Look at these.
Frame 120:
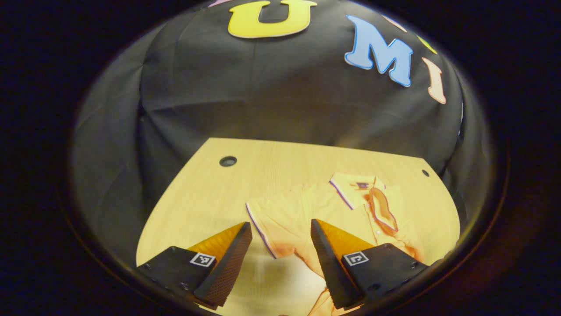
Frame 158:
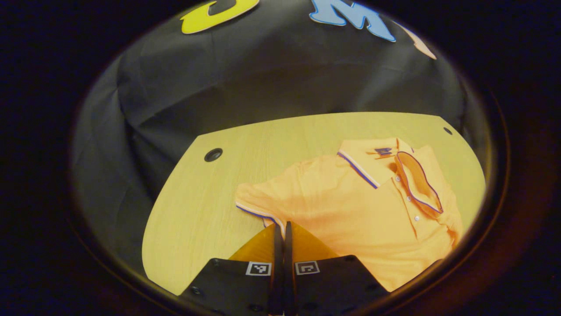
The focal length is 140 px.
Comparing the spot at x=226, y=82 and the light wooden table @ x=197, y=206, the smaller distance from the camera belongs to the light wooden table @ x=197, y=206.
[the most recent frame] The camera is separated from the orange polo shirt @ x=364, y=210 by 6.6 in.
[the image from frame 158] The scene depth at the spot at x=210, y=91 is 14.3 in.
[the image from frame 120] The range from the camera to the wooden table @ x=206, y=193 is 12.2 in.
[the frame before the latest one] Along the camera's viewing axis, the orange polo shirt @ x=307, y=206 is 12.0 in out.
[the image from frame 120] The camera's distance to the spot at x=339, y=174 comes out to 15.4 in.
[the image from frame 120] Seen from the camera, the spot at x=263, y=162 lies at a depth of 17.3 in.
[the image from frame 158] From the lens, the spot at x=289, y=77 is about 13.5 in away.
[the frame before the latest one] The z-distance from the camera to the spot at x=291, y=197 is 12.9 in.
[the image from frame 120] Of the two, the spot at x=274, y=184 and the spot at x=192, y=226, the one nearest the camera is the spot at x=192, y=226.
